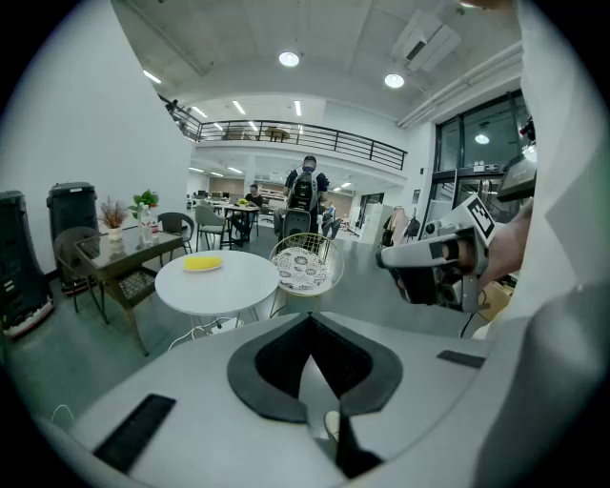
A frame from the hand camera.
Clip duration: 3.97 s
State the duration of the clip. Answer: The clip lasts 3.97 s.
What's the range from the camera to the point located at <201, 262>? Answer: Close to 51 centimeters.
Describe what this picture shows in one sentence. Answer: A fisheye view past a gripper shows a bright, high-ceilinged indoor space with tables, chairs, a few people in the background and a railed upper level.
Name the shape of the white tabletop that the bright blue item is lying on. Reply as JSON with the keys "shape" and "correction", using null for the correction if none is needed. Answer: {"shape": "round", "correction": "The item on the white table is yellow, not bright blue."}
